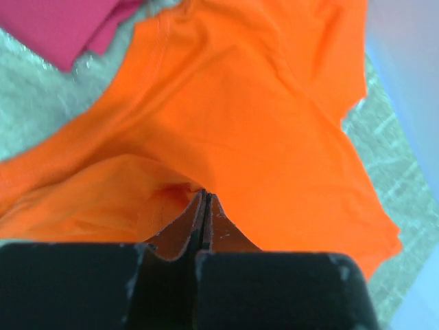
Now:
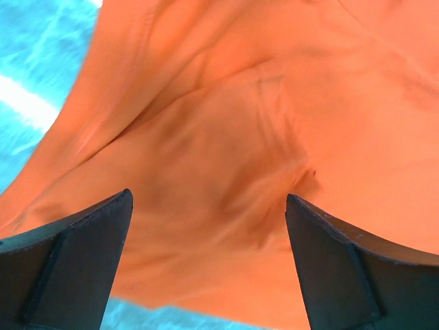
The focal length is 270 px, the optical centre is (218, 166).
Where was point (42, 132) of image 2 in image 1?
out of view
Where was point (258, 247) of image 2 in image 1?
hidden
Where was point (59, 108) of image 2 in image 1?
out of view
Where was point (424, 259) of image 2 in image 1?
on the gripper
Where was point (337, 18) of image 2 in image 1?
[183, 111]
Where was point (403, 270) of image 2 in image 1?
on the gripper
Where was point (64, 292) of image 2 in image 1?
on the gripper
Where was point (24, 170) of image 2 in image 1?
out of view
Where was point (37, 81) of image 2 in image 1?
out of view
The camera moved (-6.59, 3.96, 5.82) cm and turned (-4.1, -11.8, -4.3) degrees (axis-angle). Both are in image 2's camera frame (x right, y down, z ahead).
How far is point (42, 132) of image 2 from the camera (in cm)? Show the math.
Same point in image 1: out of view, so can't triangulate
Depth ≈ 17.6 cm
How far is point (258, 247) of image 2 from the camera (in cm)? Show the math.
Same point in image 1: hidden, so can't triangulate
Depth ≈ 26.5 cm
